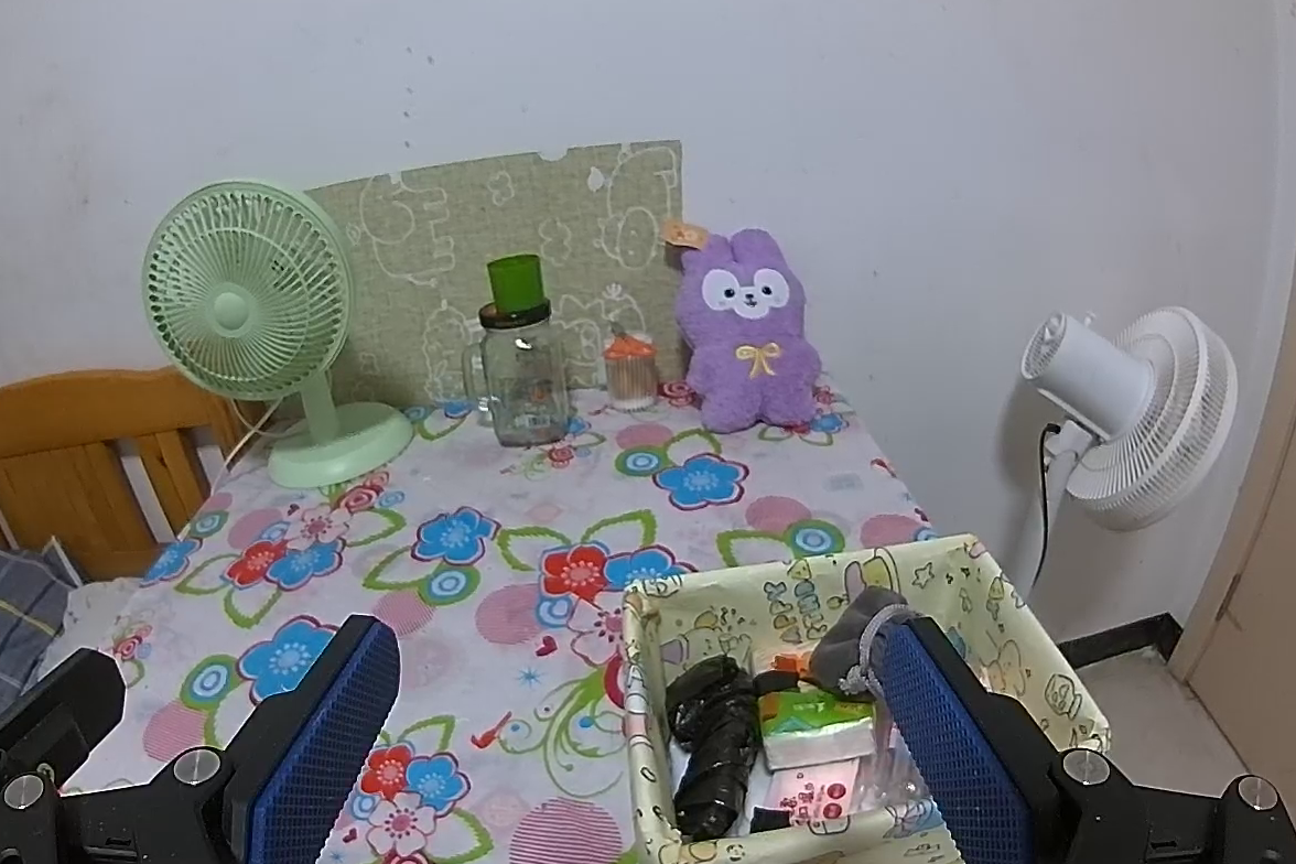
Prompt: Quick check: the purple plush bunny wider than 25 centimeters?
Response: Nope.

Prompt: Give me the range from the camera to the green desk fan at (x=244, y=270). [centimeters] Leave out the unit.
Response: 49.9

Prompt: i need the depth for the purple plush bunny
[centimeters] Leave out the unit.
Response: 67.4

